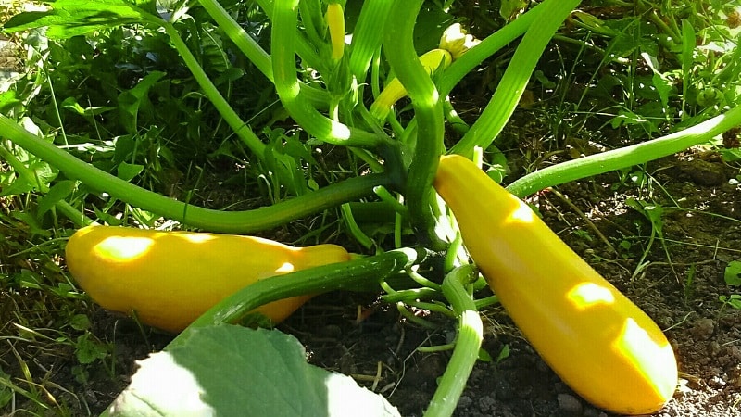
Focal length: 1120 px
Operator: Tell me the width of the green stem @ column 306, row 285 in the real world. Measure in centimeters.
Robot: roughly 1.6 cm
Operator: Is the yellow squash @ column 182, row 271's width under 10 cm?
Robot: yep
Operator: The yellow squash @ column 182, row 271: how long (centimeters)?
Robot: roughly 20.2 cm
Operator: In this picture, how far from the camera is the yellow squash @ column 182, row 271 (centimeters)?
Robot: roughly 80.9 cm
